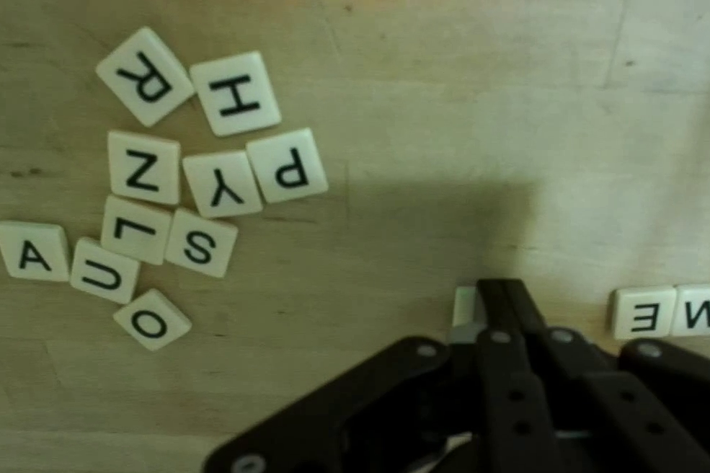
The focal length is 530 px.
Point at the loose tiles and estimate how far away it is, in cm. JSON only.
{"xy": [136, 228], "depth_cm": 15.8}
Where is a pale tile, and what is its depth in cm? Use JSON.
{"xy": [464, 306], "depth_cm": 17.7}
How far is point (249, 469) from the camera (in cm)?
8.5
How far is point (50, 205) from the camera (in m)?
0.159
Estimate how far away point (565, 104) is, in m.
0.143
